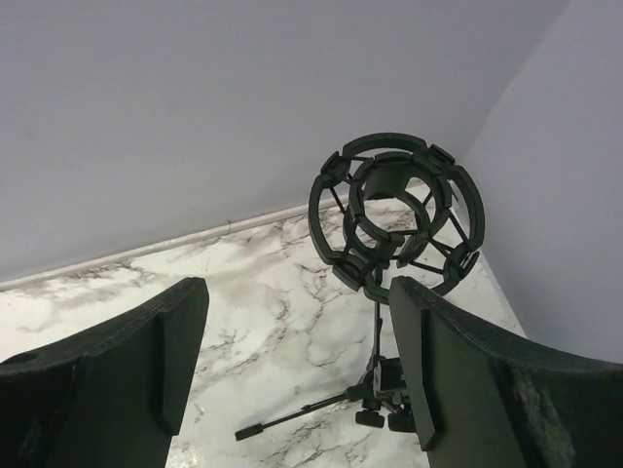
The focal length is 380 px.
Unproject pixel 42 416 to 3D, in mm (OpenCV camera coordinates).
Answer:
(-42, 28, 59)

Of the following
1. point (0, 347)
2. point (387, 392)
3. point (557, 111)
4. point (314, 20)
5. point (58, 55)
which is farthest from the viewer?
point (0, 347)

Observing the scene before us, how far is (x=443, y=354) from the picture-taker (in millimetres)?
90

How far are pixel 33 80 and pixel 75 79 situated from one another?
0.066 feet

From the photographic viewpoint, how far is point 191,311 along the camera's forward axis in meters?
0.128

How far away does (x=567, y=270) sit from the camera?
346 millimetres

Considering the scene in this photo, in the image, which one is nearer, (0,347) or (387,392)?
(387,392)

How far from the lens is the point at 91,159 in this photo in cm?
27.0

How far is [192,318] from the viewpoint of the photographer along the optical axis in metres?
0.129

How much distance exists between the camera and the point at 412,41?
0.880 feet

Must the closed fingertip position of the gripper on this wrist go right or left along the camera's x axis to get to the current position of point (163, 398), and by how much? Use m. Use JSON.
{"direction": "left", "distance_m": 0.035}

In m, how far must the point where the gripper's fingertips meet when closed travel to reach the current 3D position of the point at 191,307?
0.041

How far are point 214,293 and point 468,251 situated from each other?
255mm

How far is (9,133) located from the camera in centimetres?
23.1

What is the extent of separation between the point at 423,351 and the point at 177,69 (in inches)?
8.39

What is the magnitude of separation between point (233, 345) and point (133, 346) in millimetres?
279

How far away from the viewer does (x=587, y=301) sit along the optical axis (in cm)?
33.4

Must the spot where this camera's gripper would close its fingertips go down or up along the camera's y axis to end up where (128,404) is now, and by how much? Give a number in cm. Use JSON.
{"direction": "down", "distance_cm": 1.8}

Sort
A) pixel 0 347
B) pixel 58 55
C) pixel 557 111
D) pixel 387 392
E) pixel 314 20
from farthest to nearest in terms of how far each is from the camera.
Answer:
pixel 0 347, pixel 557 111, pixel 314 20, pixel 58 55, pixel 387 392

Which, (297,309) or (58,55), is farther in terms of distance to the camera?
(297,309)

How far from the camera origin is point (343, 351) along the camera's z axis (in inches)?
14.10

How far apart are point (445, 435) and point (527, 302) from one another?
35.8 cm

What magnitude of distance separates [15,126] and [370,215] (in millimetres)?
312

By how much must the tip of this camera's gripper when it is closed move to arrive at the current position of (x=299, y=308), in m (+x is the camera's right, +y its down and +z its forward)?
(-0.008, 0.051, 0.223)

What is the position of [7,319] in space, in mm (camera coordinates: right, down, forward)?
(-284, 77, 350)

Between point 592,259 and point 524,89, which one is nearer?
point 592,259

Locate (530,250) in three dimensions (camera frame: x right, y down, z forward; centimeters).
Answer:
(21.8, 1.4, 38.4)
